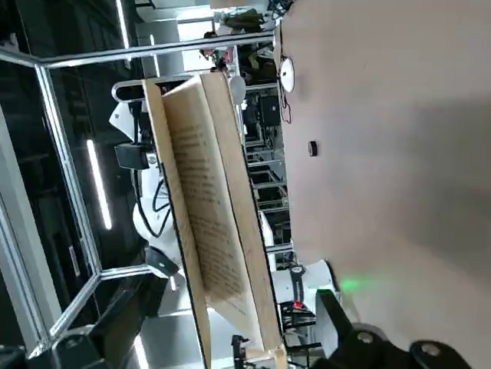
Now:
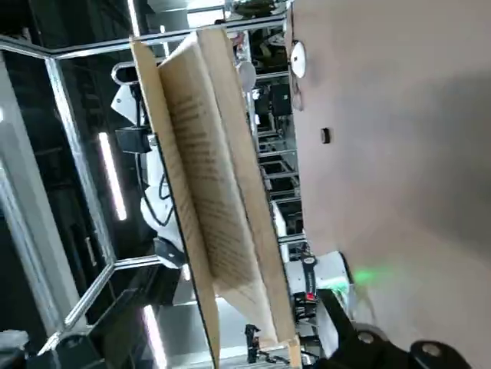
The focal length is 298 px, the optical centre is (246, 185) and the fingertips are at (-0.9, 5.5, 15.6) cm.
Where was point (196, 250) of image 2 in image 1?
[192, 265]
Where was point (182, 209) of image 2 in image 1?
[182, 228]
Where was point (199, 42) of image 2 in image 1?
[203, 84]
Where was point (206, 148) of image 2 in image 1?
[204, 173]
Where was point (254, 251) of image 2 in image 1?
[245, 266]
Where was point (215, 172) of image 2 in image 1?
[212, 195]
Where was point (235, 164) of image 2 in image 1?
[231, 189]
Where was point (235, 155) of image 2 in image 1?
[232, 181]
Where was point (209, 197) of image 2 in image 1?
[205, 216]
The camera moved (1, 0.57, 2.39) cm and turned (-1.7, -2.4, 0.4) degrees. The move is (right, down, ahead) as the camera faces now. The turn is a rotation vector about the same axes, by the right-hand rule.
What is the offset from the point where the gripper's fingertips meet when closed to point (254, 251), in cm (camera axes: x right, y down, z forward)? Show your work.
Match in image 1: (245, 266)
Lens distortion: small
Without the rotation = (245, 266) rotated by (1.7, 2.4, -0.4) degrees = (258, 257)
Shift in y = 257 - 251 = 6 px, too small to triangulate
Depth ≈ 20.6 cm
Right of the camera = (x - centre x) × depth / focal length = (254 - 246) × 20.6 / 298 = 0.6 cm
Down from the camera = (y - centre y) × depth / focal length = (251 - 185) × 20.6 / 298 = 4.6 cm
Offset = (right, down, depth) - fingertips = (0.6, 4.6, 20.6) - (-0.9, 5.5, 15.6) = (1.5, -0.9, 5.0) cm
If I closed now, would that point be between the fingertips? no
